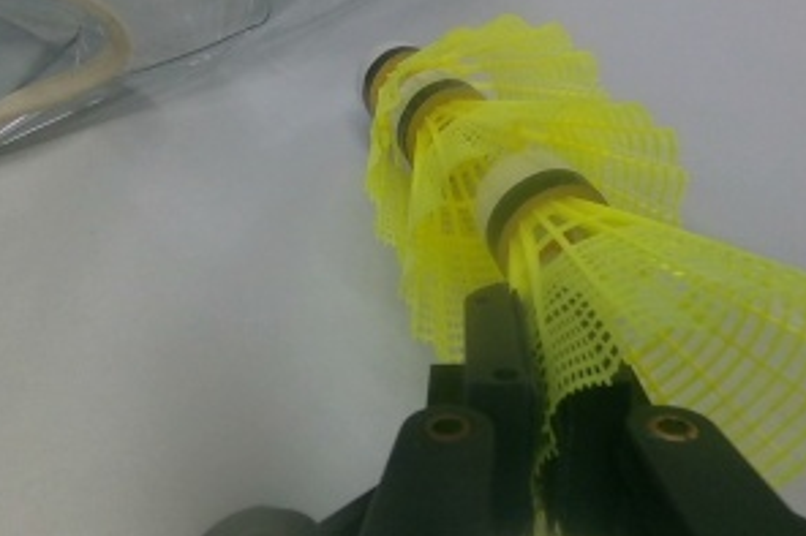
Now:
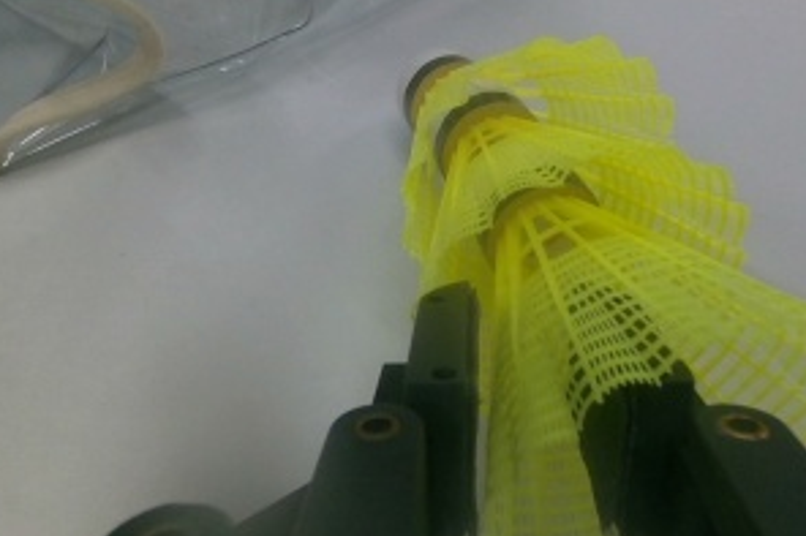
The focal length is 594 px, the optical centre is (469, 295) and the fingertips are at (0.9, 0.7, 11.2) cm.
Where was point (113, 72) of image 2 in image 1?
[84, 66]
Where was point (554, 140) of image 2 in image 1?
[506, 120]
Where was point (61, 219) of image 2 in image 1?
[35, 201]
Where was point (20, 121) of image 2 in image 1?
out of view
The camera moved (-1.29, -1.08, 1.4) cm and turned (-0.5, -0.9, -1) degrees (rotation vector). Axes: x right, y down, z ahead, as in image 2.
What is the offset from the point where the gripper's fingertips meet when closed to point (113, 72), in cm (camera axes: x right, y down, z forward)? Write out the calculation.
Same point in image 1: (84, 66)
Lens distortion: small
Corrected for the turn = (84, 66) rotated by (0.5, 0.9, 1) degrees = (100, 56)
Disparity in y = 56 - 72 = -16 px
Pixels from centre = 56 - 295 = -239 px
Depth = (focal length × move down - pixels from centre × move ahead) / disparity = (594 × (-1.08) - (-239) × 1.4) / (-16) = (-641.52 - (-334.6)) / (-16) = -306.92 / (-16) = 19.2 cm
Right of the camera ≈ -11.7 cm
Down from the camera ≈ -7.3 cm
From the fingertips = (right, down, depth) - fingertips = (-11.7, -7.3, 19.2) - (0.9, 0.7, 11.2) = (-12.6, -8.0, 8.0) cm
If I closed now, would that point be between the fingertips? no
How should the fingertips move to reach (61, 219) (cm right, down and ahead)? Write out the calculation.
Same point in image 1: (35, 201)
Lens distortion: small
Corrected for the turn = (35, 201) rotated by (0.5, 0.9, 1) degrees = (50, 189)
Disparity in y = 189 - 219 = -30 px
Pixels from centre = 189 - 295 = -106 px
Depth = (focal length × move down - pixels from centre × move ahead) / disparity = (594 × (-1.08) - (-106) × 1.4) / (-30) = (-641.52 - (-148.4)) / (-30) = -493.12 / (-30) = 16.4 cm
Right of the camera ≈ -11.4 cm
Down from the camera ≈ -2.2 cm
From the fingertips = (right, down, depth) - fingertips = (-11.4, -2.2, 16.4) - (0.9, 0.7, 11.2) = (-12.3, -2.9, 5.2) cm
If I closed now, would that point be between the fingertips? no
